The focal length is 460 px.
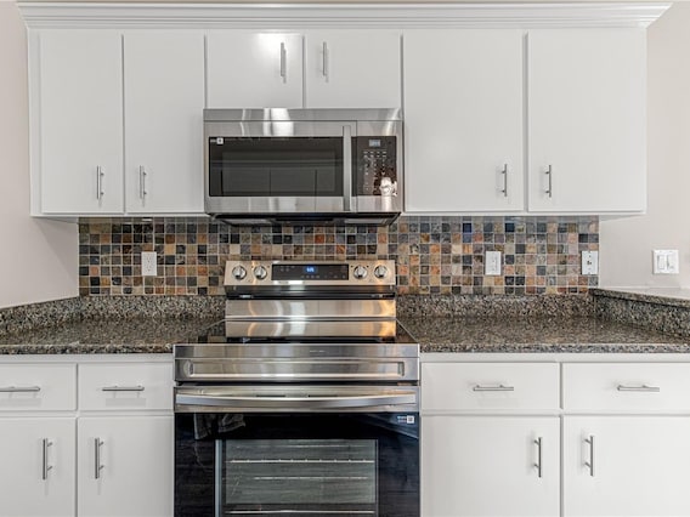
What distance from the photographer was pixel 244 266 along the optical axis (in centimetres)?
197

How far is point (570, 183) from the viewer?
1.86 m

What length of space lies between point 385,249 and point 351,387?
0.84 meters

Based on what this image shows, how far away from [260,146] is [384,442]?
3.81 ft

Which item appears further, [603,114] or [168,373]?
[603,114]

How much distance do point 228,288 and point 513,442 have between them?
4.07 ft

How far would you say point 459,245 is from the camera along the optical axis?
2187 mm

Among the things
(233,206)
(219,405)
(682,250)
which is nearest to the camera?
(219,405)

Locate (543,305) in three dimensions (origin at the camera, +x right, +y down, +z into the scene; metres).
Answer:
(0.94, 0.22, 2.18)

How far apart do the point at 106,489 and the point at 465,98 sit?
196cm

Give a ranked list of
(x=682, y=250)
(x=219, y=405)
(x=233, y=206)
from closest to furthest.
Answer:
(x=219, y=405), (x=233, y=206), (x=682, y=250)

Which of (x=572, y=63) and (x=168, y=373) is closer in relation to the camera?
(x=168, y=373)

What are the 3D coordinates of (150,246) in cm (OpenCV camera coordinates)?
(-93, -6, 217)

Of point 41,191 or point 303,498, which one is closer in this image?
point 303,498

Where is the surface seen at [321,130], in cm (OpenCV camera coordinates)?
(-9, -50, 177)

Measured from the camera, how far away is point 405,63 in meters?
1.85

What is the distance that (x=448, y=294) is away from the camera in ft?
7.14

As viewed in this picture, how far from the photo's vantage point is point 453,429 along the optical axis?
61.3 inches

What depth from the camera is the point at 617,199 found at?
1.86m

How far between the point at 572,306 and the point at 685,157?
87cm

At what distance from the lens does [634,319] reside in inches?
74.5

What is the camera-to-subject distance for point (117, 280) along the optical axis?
2165mm

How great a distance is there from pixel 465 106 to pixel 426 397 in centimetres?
115
